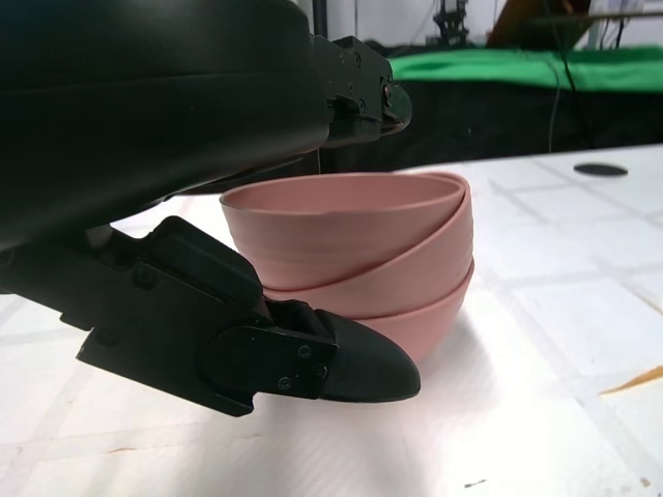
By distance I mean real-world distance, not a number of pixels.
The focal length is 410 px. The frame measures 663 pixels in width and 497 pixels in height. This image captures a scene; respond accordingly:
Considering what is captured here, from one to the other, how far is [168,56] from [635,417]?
23.1cm

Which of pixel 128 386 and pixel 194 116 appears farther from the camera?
pixel 128 386

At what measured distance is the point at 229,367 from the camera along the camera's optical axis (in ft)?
0.31

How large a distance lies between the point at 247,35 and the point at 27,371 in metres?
0.26

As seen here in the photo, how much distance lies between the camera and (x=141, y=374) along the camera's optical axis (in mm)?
86

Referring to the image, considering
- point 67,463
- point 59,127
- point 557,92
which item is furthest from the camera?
point 557,92

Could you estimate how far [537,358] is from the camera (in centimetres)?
22.5

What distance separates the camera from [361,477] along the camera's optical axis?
168mm

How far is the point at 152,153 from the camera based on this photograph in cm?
6.2

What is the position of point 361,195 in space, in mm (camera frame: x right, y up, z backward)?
(15, 33, -255)

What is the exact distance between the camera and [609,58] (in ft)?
2.75

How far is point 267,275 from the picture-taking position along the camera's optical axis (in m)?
0.17

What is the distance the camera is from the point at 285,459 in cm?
17.8

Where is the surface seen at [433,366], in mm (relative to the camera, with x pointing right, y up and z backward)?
(53, -65, -225)

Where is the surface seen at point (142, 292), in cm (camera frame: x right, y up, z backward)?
(-4.0, -0.9, -8.4)

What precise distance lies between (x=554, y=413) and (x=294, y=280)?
139 millimetres

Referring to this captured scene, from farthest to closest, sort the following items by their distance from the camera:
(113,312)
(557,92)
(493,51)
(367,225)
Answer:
(493,51)
(557,92)
(367,225)
(113,312)

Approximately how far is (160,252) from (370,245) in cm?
8.1

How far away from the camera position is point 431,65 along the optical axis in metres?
0.81

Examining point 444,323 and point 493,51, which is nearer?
point 444,323

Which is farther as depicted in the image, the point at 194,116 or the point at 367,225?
the point at 367,225

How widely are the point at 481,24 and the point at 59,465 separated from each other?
1.94 meters

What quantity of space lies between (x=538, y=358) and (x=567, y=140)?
0.75 m
